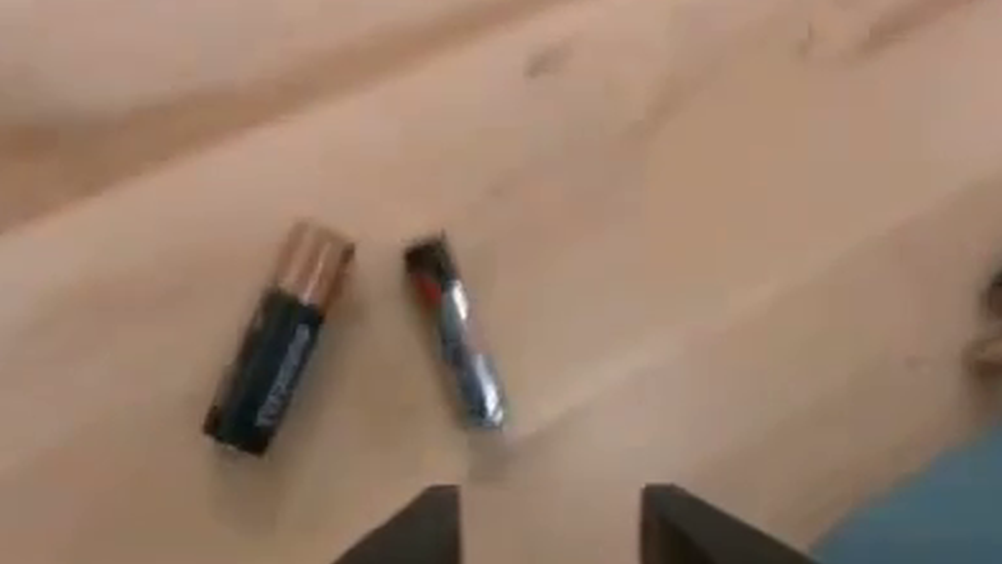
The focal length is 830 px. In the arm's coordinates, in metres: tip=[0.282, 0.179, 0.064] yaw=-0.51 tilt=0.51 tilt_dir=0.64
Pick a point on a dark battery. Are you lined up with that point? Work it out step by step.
Dark battery: at (314, 259)
Going straight down, the gripper lands at: (452, 506)
Error right in the image ≈ -0.032 m
Error up in the image ≈ 0.052 m
Image right, in the arm's axes = (cos(yaw), sin(yaw)) = (cos(-0.51), sin(-0.51)) = (0.873, -0.488)
Image up, in the arm's axes = (-sin(yaw), cos(yaw)) = (0.488, 0.873)
Move = error right · image right + error up · image up = -0.032 · (0.873, -0.488) + 0.052 · (0.488, 0.873) = (-0.003, 0.061) m
New position = tip + move = (0.282, 0.179) + (-0.003, 0.061) = (0.279, 0.240) m
Length of the move = √((-0.003)² + 0.061²) = 0.061 m
Lined up (within 0.02 m)? 0.061 ≥ 0.02, so no
